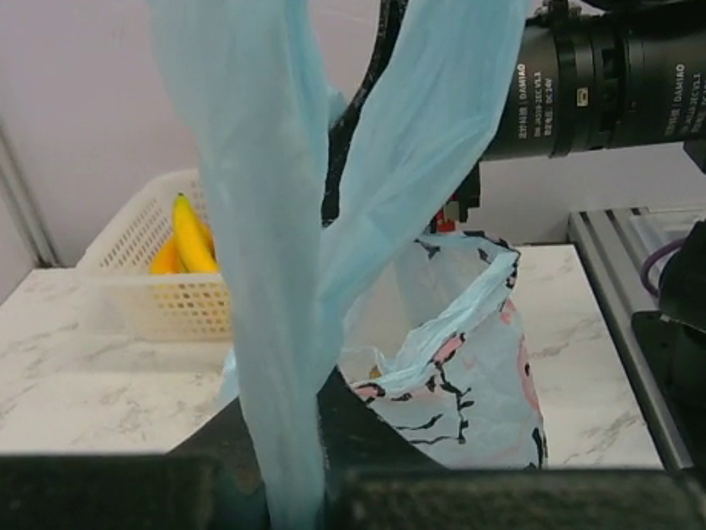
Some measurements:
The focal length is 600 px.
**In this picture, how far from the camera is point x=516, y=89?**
It's 9.7 inches away.

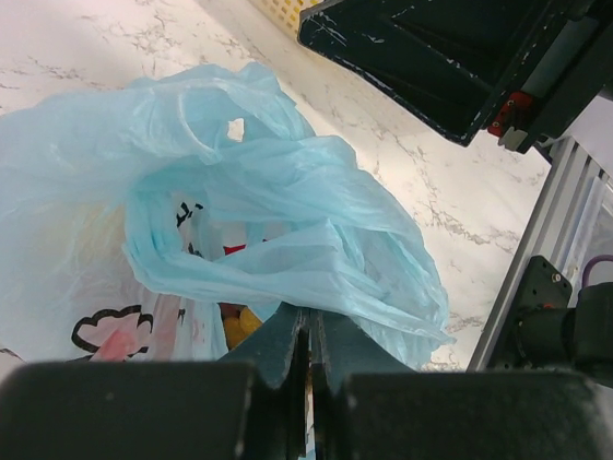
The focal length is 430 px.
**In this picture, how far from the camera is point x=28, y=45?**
It's 13.4 inches away.

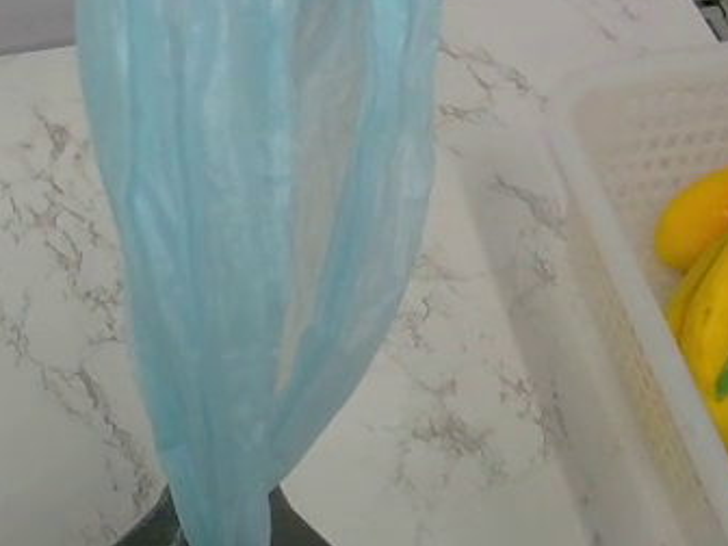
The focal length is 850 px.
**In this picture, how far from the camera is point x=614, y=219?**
It's 15.4 inches away.

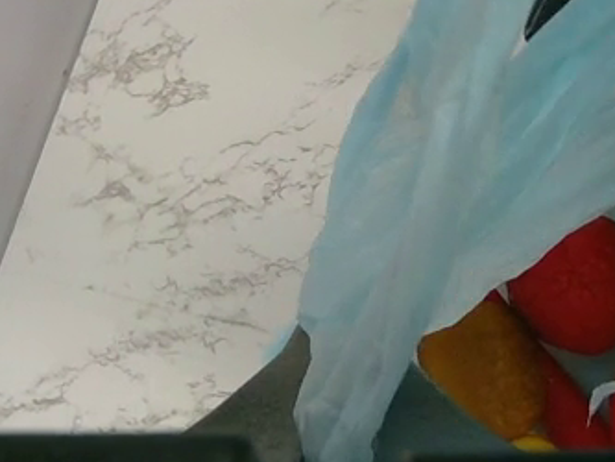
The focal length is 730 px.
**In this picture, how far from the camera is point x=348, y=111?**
It's 18.1 inches away.

